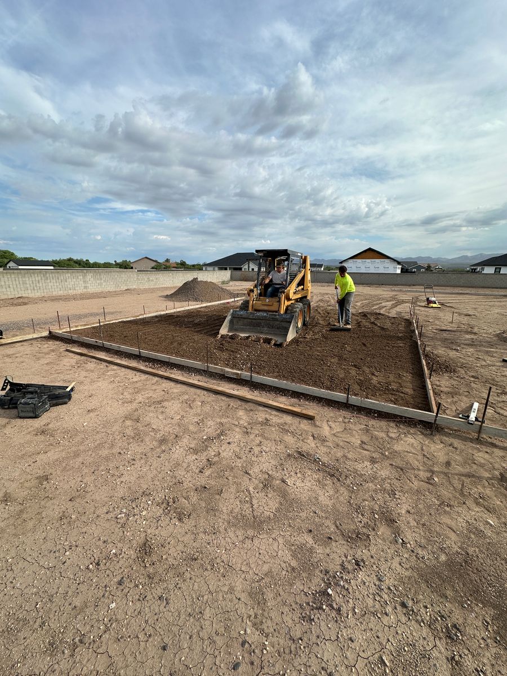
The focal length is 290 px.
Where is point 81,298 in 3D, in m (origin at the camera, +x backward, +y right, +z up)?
(-17.97, -10.47, 2.39)

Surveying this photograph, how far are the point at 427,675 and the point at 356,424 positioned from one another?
2.52 meters

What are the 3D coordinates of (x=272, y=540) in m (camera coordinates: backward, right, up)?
(-2.32, 0.15, -1.60)

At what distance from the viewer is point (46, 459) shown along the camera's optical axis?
326 centimetres

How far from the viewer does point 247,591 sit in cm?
198

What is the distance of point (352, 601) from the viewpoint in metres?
1.92

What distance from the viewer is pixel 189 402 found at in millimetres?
4543

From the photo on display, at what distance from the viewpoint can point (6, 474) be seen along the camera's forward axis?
3037 mm

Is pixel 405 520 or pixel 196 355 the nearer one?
pixel 405 520

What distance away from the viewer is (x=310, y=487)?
2867 millimetres

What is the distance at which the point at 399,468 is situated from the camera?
10.2ft

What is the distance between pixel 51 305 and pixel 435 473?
56.6ft

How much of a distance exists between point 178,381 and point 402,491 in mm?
3775

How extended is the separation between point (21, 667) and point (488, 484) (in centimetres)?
383

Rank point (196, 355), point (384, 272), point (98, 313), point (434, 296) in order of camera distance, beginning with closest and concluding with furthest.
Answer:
point (196, 355), point (98, 313), point (434, 296), point (384, 272)

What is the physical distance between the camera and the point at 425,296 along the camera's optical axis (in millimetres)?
21172

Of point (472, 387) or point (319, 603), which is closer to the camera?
point (319, 603)

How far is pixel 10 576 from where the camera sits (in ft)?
6.76

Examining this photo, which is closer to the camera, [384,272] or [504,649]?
[504,649]

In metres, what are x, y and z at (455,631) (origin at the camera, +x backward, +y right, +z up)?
(-1.76, 1.21, -1.76)

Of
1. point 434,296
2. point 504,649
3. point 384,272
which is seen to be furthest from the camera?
point 384,272

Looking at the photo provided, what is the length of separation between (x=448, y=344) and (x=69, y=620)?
9.03 meters

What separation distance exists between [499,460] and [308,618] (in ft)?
9.23
